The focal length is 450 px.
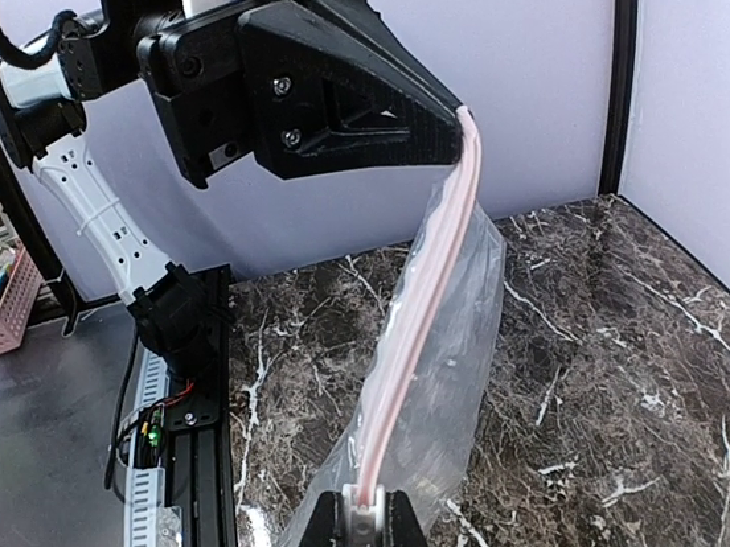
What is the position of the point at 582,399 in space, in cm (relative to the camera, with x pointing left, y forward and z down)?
(-23.8, 44.3, 13.7)

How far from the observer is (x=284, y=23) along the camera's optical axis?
125mm

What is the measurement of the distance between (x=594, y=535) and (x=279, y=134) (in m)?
0.411

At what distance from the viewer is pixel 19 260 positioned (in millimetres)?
669

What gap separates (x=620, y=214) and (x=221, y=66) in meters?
0.748

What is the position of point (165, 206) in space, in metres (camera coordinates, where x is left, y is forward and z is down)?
(0.303, 0.641, -0.103)

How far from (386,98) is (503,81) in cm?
61.2

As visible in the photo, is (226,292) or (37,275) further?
(37,275)

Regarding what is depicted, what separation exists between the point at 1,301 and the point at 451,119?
0.793 m

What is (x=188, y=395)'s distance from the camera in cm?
50.8

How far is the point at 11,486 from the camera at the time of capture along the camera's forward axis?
1.356ft

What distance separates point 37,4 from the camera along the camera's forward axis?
41.1cm

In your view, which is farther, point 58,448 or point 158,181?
point 158,181

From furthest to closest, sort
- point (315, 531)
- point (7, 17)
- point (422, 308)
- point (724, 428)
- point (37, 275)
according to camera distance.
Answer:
point (37, 275) > point (7, 17) > point (724, 428) > point (422, 308) > point (315, 531)

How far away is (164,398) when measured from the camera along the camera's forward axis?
1.645 ft

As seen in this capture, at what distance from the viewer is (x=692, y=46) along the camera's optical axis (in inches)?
19.48

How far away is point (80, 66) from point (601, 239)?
0.699 metres

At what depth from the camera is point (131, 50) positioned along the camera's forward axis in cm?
21.2

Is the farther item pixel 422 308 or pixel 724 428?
pixel 724 428

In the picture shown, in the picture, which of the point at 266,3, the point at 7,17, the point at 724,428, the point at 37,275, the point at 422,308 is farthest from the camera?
the point at 37,275

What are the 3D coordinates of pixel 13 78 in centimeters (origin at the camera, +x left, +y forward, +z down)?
(32.9, 31.0, -18.5)

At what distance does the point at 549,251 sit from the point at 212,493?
558 mm

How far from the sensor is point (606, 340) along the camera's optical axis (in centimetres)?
49.8
